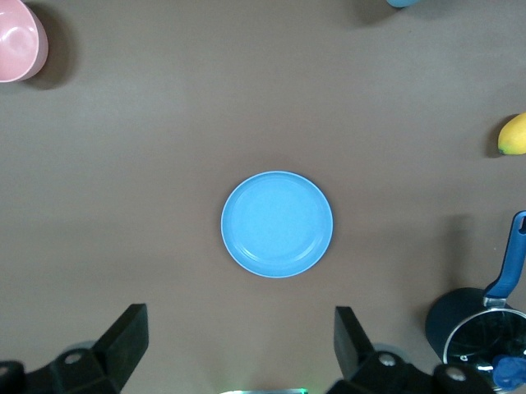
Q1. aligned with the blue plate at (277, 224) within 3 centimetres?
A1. No

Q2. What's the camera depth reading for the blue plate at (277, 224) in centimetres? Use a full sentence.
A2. From where the picture was taken, the blue plate at (277, 224) is about 57.7 centimetres away.

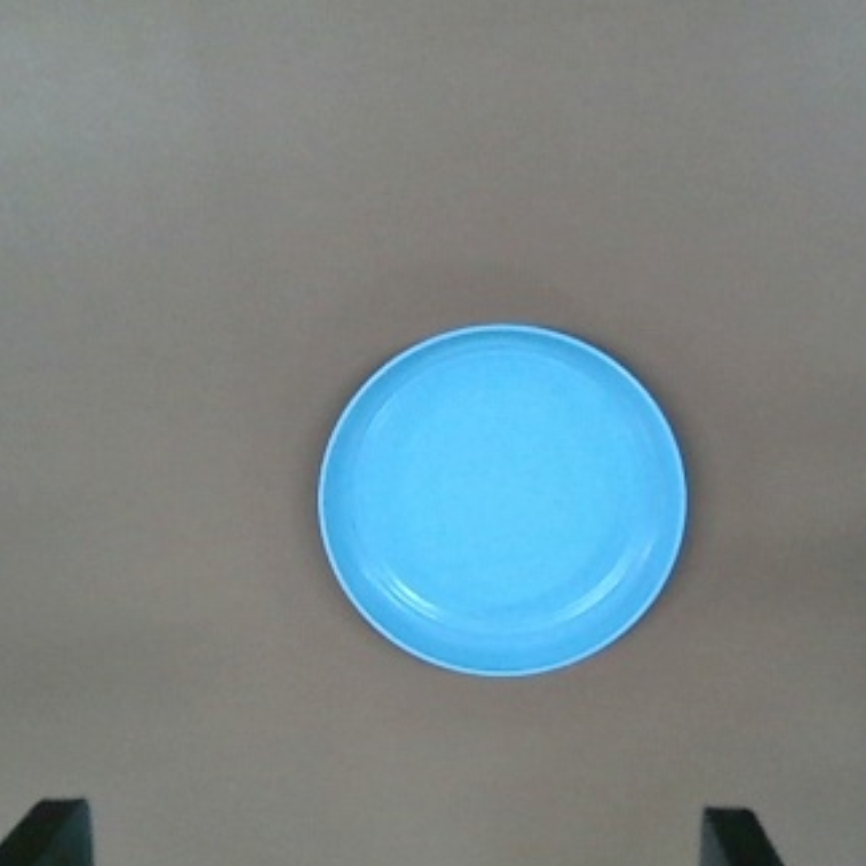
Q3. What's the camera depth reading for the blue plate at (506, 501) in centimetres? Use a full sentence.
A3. From where the picture was taken, the blue plate at (506, 501) is about 57.1 centimetres away.

